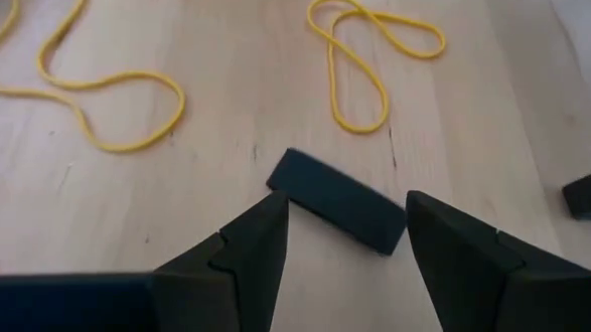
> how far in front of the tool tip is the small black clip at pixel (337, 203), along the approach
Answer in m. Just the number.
0.022
